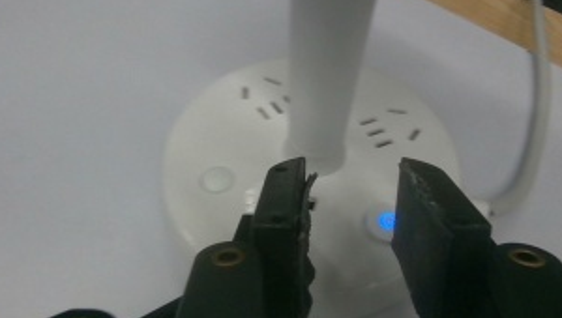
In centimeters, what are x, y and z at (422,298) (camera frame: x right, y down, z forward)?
(2.9, 2.9, 8.1)

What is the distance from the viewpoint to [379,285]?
126mm

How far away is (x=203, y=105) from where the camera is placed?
17.1 cm

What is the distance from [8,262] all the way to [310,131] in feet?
0.411

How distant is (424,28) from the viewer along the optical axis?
0.834ft

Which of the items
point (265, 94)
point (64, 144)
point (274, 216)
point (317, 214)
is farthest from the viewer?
point (64, 144)

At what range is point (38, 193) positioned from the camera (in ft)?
0.587

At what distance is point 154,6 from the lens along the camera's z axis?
26.1cm

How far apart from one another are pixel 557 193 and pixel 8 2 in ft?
1.057

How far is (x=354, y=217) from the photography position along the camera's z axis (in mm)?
139

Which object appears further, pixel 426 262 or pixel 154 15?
pixel 154 15

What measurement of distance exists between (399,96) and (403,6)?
122mm

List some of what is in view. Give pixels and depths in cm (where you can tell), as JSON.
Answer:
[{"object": "white cable", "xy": [542, 88]}, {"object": "glowing blue light", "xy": [381, 221], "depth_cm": 13.8}, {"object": "round button", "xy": [218, 178], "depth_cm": 14.9}, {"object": "slim upright stem", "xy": [326, 51], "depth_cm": 10.7}]

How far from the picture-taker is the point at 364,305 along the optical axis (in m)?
0.131

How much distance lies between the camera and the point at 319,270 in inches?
5.07

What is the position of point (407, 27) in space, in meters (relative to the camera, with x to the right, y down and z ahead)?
(0.080, -0.084, 0.255)

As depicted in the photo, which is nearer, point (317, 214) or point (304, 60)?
point (304, 60)

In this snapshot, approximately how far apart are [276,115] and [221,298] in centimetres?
11.2
